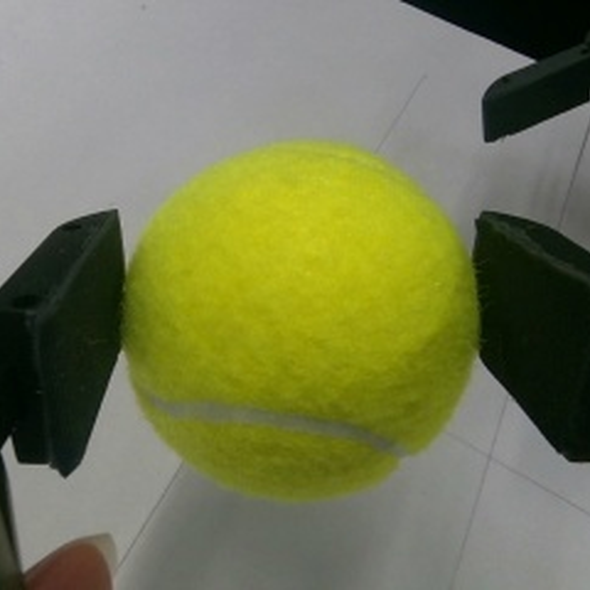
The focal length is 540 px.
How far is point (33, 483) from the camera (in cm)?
16.1
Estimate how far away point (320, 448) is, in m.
0.07
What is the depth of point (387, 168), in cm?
8.4
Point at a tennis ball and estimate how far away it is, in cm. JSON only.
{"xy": [301, 323], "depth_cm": 6.8}
